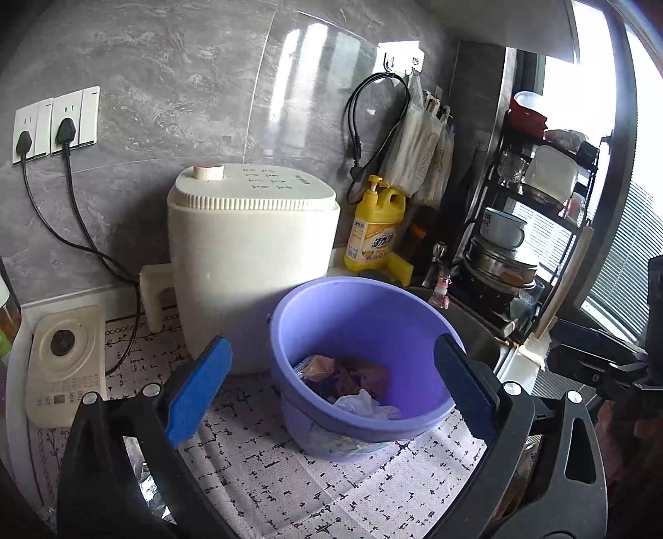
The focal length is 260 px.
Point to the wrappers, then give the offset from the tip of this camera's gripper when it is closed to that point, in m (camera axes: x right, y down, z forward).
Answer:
(332, 371), offset (0.002, 0.094, 0.162)

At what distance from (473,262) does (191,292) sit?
64.7cm

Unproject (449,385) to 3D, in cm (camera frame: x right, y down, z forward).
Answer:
(5.0, 5.0, 9.0)

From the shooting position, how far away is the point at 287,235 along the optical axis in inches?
9.66

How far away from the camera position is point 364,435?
5.80 inches

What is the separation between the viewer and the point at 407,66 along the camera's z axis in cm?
47.1

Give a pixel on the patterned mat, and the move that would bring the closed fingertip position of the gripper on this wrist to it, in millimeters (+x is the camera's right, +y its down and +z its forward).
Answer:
(332, 477), offset (2, 215, 94)

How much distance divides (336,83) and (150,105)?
343mm

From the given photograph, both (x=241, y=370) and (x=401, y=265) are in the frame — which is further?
(x=401, y=265)

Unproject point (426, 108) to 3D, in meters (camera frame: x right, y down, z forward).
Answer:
(0.238, -0.393, 0.519)

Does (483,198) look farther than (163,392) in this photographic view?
Yes

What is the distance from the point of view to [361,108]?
475 mm

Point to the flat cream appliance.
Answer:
[66, 365]

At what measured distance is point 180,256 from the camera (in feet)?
0.75

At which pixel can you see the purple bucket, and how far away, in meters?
(361,299), 0.311 meters

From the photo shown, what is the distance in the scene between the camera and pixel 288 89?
36.9 cm

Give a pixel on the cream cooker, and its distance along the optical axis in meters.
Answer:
[253, 257], 0.239 meters

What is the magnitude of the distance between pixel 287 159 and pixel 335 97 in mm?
163

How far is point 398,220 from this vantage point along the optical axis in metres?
0.62

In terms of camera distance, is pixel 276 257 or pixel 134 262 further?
pixel 134 262

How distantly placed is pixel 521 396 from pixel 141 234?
18.94 inches

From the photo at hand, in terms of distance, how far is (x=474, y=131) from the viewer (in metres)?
0.58
